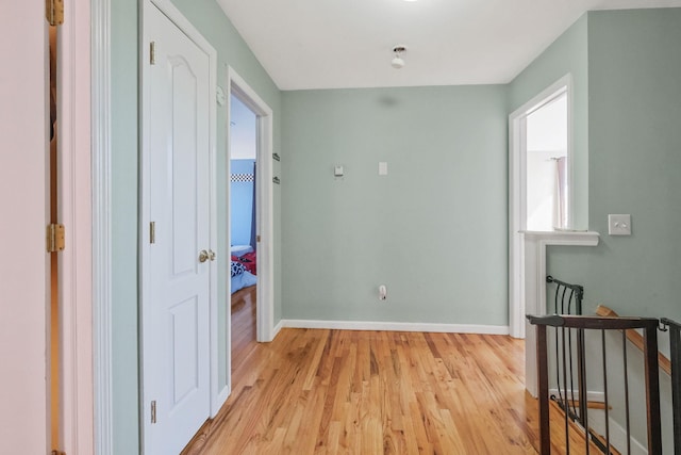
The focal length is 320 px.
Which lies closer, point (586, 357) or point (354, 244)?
point (586, 357)

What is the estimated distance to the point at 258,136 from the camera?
3021 mm

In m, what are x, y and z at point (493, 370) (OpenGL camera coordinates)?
(1.20, -1.12, -2.48)

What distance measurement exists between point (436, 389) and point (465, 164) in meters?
2.15

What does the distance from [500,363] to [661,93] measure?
7.15 feet

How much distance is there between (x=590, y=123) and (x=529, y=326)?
1422 millimetres

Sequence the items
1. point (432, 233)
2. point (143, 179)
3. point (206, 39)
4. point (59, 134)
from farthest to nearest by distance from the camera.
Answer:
point (432, 233)
point (206, 39)
point (143, 179)
point (59, 134)

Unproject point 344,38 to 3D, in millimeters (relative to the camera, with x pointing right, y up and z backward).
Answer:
(28, 1428, -2395)

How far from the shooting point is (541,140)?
5.21 meters

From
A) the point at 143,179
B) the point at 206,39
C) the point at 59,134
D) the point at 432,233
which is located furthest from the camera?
the point at 432,233

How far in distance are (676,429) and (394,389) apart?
4.50ft

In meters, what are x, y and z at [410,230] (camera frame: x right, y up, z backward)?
(0.73, -0.03, -3.30)

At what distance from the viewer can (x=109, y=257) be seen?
1.11 metres

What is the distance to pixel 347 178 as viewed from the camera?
3.35m

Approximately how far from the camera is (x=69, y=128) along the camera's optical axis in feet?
3.35

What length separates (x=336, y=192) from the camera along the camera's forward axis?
337 centimetres

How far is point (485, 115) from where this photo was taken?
10.6 feet

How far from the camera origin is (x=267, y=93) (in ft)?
9.72

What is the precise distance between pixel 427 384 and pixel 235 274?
11.3 ft

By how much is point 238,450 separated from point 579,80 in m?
3.05

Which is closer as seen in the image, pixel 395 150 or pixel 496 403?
pixel 496 403

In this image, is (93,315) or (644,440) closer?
(93,315)

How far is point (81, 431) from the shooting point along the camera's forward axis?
3.46 feet
